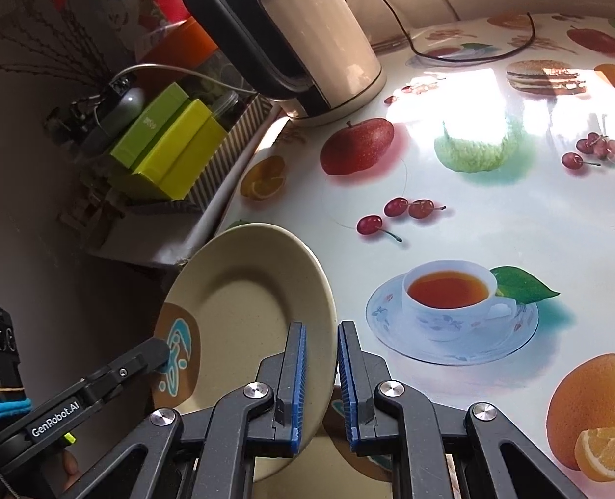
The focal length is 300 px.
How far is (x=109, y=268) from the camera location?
854 millimetres

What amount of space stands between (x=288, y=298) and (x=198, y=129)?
14.57 inches

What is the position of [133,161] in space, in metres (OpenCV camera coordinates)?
(-0.254, -0.129, 0.375)

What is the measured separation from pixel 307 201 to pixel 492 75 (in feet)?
0.806

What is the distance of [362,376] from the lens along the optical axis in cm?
8.6

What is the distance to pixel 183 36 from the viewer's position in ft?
1.193

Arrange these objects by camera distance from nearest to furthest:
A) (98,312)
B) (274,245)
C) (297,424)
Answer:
(297,424)
(274,245)
(98,312)

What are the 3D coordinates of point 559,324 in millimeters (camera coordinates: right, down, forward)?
(139, 42, 120)

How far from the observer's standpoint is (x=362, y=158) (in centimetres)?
27.3

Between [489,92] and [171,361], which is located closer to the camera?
[171,361]

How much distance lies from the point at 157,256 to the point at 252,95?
0.310 m

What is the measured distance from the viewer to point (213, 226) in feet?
1.310

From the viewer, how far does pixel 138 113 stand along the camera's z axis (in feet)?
1.281

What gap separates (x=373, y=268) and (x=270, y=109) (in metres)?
0.376

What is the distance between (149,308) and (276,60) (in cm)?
96.7

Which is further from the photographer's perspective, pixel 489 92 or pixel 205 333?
pixel 489 92

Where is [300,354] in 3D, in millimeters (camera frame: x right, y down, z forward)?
(-3, 38, 104)

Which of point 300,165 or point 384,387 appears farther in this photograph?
point 300,165

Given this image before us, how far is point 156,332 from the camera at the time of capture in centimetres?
19.3

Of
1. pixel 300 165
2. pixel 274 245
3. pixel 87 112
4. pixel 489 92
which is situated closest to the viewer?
pixel 274 245

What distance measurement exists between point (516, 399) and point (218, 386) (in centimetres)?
16.5

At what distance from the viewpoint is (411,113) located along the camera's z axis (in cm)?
27.1

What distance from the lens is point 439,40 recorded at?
0.326m
